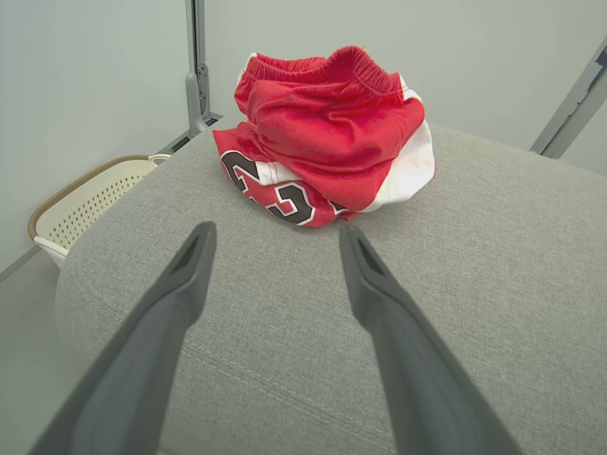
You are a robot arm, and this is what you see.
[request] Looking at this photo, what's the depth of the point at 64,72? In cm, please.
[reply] Maybe 47.6 centimeters.
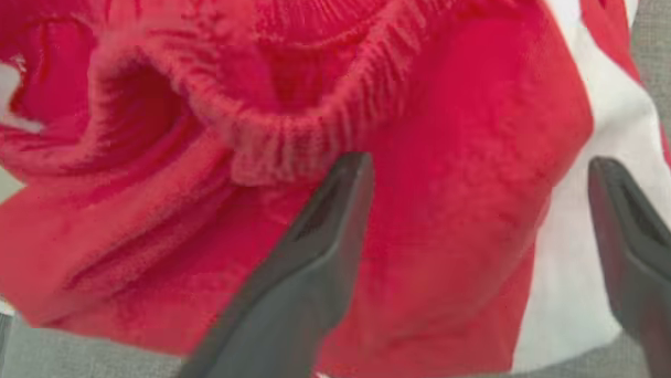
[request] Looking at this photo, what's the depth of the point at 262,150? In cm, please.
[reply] Maybe 9.8 centimeters.
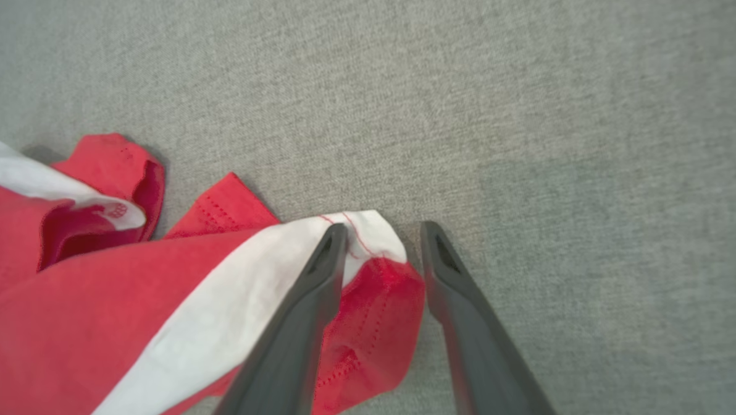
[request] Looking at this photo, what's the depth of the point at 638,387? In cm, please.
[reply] Maybe 9.0 centimeters.
